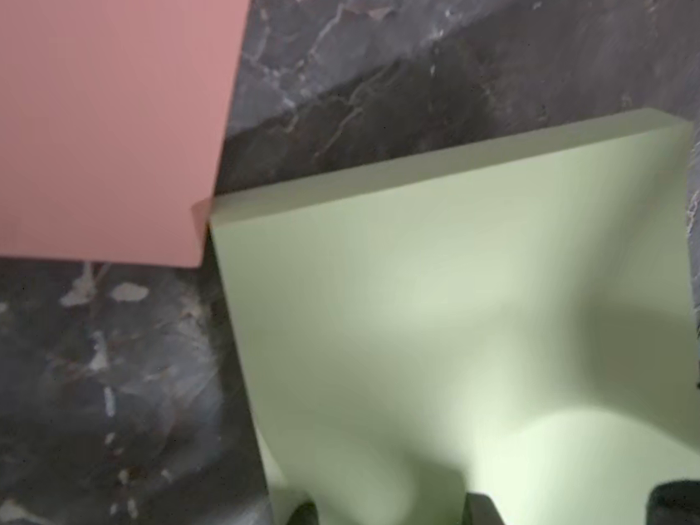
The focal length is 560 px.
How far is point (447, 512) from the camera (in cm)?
9.0
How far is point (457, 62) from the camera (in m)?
0.10
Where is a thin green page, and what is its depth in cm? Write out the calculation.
Position in the image: (463, 296)
Edges: (258, 432), (697, 342)
Apparent size = √((697 - 258)² + (432 - 342)²) = 448 px
Real size ≈ 7.1 cm
Distance = focal length × real size / apparent size = 560 × 7.1 / 448 = 8.9 cm
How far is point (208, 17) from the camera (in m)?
0.07
